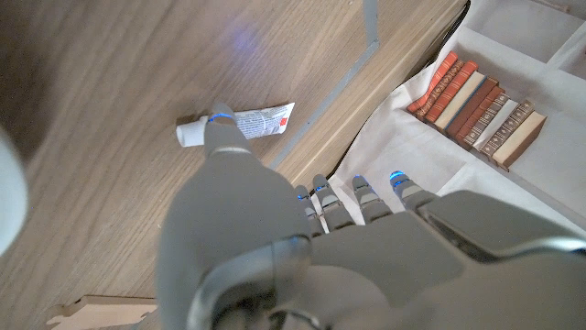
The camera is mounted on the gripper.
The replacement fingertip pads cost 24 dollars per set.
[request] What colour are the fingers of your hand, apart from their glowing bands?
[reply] Grey
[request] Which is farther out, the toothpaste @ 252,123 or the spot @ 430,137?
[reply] the spot @ 430,137
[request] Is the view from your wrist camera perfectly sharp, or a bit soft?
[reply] The view is a bit soft and grainy, though the main objects can still be made out.
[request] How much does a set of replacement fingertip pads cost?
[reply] A set of replacement fingertip pads costs 24 dollars.
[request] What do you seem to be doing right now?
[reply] I seem to be reaching for a white tube lying on a wooden surface, probably to pick it up.
